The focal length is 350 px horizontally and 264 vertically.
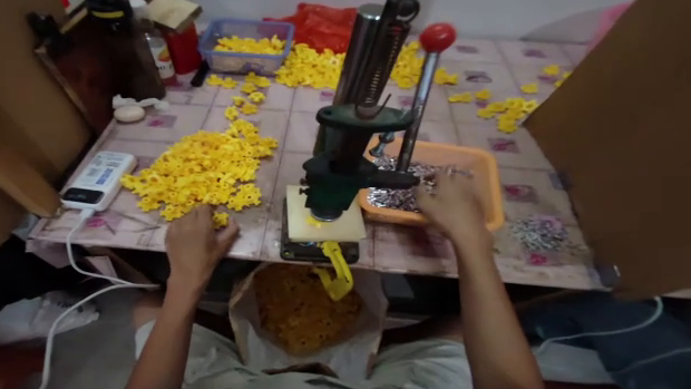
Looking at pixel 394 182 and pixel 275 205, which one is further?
pixel 275 205

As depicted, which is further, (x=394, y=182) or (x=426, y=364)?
(x=426, y=364)

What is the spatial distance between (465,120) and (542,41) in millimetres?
506

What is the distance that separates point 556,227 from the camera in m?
0.654

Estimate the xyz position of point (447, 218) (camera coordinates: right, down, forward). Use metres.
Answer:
(0.126, 0.043, 0.486)

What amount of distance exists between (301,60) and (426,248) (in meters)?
0.637

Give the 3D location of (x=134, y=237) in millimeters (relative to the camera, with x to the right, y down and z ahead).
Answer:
(-321, 87, 477)

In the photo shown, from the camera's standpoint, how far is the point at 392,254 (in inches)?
21.63

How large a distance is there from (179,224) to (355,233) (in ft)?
0.837

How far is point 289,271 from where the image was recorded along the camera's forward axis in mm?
968

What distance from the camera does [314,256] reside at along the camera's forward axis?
507 millimetres

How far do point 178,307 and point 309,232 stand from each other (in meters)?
0.217

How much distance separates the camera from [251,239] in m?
0.517

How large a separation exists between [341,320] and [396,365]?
0.322 meters

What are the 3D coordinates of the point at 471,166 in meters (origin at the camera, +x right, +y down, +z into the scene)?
(0.213, -0.061, 0.677)

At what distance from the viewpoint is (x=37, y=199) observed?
0.448 meters

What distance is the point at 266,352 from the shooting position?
660 mm

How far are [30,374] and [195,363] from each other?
0.737 m

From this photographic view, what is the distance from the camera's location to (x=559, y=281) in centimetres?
58.5

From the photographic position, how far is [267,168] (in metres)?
0.623
